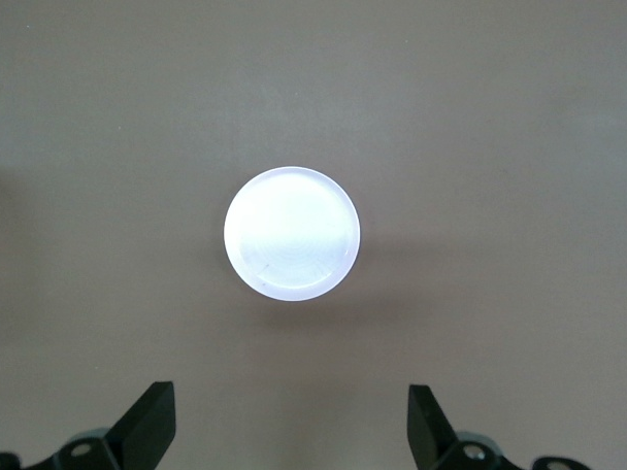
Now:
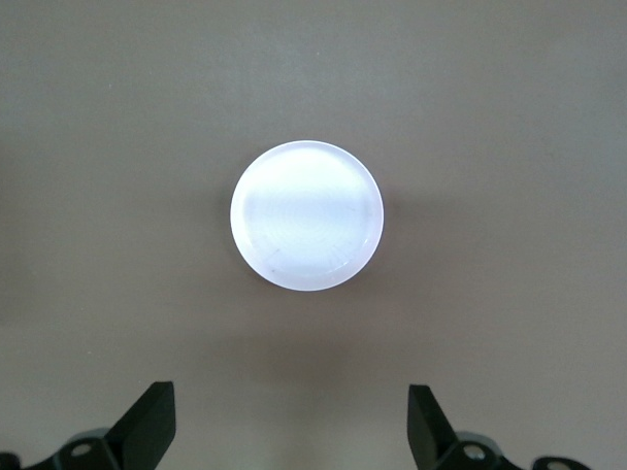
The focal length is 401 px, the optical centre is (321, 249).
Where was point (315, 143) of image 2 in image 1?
[296, 169]
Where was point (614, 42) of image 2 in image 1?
[547, 75]
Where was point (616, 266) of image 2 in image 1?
[574, 268]
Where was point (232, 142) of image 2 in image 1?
[224, 171]
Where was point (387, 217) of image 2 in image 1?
[363, 232]
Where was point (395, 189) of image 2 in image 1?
[369, 206]
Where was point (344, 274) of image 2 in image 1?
[328, 284]
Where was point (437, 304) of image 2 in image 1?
[415, 310]
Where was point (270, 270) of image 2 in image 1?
[261, 283]
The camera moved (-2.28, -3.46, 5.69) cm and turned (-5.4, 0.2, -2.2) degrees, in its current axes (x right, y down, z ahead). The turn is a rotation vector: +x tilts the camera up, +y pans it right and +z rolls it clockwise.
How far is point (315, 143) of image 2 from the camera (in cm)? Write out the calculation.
Match in image 1: (296, 169)
Lens distortion: small
With the camera's turn undone = (296, 169) rotated by (5.4, -0.2, 2.2) degrees = (298, 128)
Disparity in x = 298 - 315 = -17 px
Pixels from centre = 298 - 321 = -23 px
Depth = (focal length * move right - pixels from centre * move ahead) / disparity = (401 * (-2.28) - (-23) * 5.69) / (-17) = (-914.28 - (-130.87)) / (-17) = -783.41 / (-17) = 46.1 cm
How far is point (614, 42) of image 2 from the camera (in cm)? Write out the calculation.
Match in image 1: (547, 75)
Lens distortion: small
With the camera's turn undone = (547, 75) rotated by (5.4, -0.2, 2.2) degrees = (563, 38)
Disparity in x = 563 - 614 = -51 px
Pixels from centre = 563 - 321 = 242 px
Depth = (focal length * move right - pixels from centre * move ahead) / disparity = (401 * (-2.28) - 242 * 5.69) / (-51) = (-914.28 - 1376.98) / (-51) = -2291.26 / (-51) = 44.9 cm
